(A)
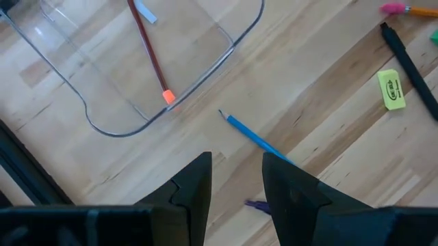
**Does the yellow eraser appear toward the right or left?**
right

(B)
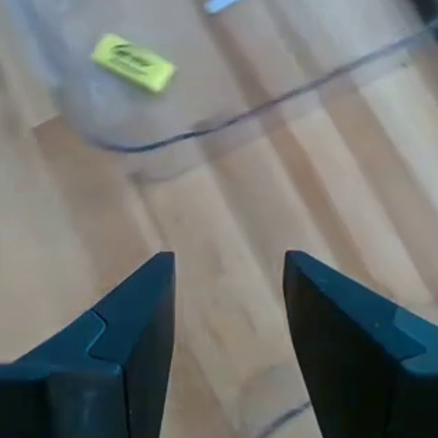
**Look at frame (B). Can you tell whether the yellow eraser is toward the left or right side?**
left

